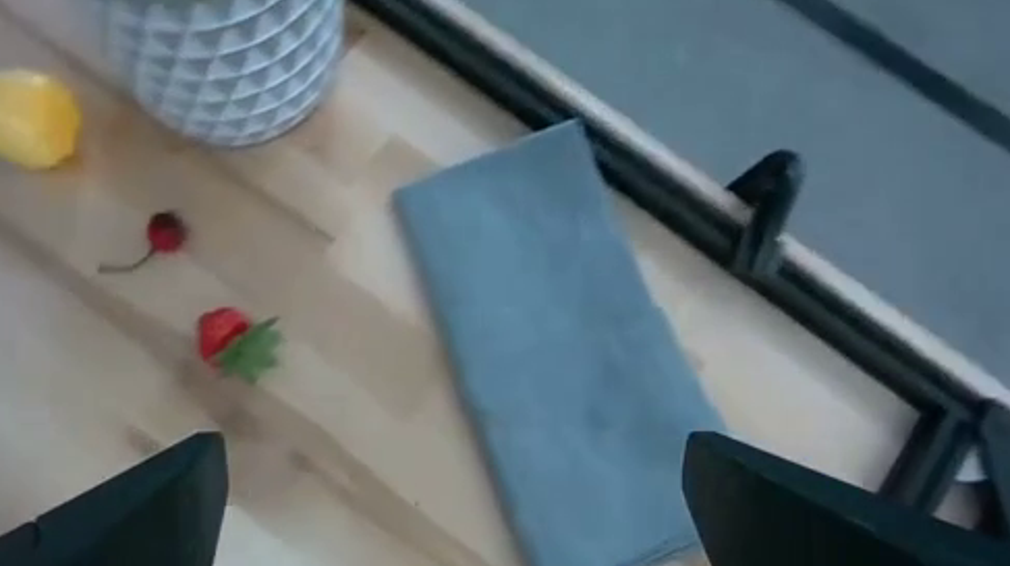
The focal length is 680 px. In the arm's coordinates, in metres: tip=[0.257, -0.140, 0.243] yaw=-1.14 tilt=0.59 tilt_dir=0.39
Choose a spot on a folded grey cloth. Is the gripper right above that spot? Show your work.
Folded grey cloth: at (560, 380)
Spot straight below the gripper: (420, 490)
Offset right in the picture ≈ 0.076 m
Offset up in the picture ≈ 0.058 m
Picture right, in the arm's axes = (cos(yaw), sin(yaw)) = (cos(-1.14), sin(-1.14)) = (0.418, -0.909)
Picture up, in the arm's axes = (-sin(yaw), cos(yaw)) = (0.909, 0.418)
Move = offset right · picture right + offset up · picture up = 0.076 · (0.418, -0.909) + 0.058 · (0.909, 0.418) = (0.084, -0.045) m
Goal = tip + move = (0.257, -0.140) + (0.084, -0.045) = (0.341, -0.185) m
Length of the move = √(0.084² + (-0.045)²) = 0.095 m
Lined up (within 0.02 m)? 0.095 ≥ 0.02, so no
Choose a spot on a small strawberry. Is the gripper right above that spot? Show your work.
Small strawberry: at (233, 338)
Spot straight below the gripper: (420, 490)
Offset right in the picture ≈ -0.095 m
Offset up in the picture ≈ 0.072 m
Picture right, in the arm's axes = (cos(yaw), sin(yaw)) = (cos(-1.14), sin(-1.14)) = (0.418, -0.909)
Picture up, in the arm's axes = (-sin(yaw), cos(yaw)) = (0.909, 0.418)
Move = offset right · picture right + offset up · picture up = -0.095 · (0.418, -0.909) + 0.072 · (0.909, 0.418) = (0.026, 0.116) m
Goal = tip + move = (0.257, -0.140) + (0.026, 0.116) = (0.283, -0.024) m
Length of the move = √(0.026² + 0.116²) = 0.119 m
Lined up (within 0.02 m)? 0.119 ≥ 0.02, so no
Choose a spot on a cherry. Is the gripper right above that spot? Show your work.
Cherry: at (162, 235)
Spot straight below the gripper: (420, 490)
Offset right in the picture ≈ -0.139 m
Offset up in the picture ≈ 0.131 m
Picture right, in the arm's axes = (cos(yaw), sin(yaw)) = (cos(-1.14), sin(-1.14)) = (0.418, -0.909)
Picture up, in the arm's axes = (-sin(yaw), cos(yaw)) = (0.909, 0.418)
Move = offset right · picture right + offset up · picture up = -0.139 · (0.418, -0.909) + 0.131 · (0.909, 0.418) = (0.061, 0.181) m
Goal = tip + move = (0.257, -0.140) + (0.061, 0.181) = (0.318, 0.041) m
Length of the move = √(0.061² + 0.181²) = 0.191 m
Lined up (within 0.02 m)? 0.191 ≥ 0.02, so no
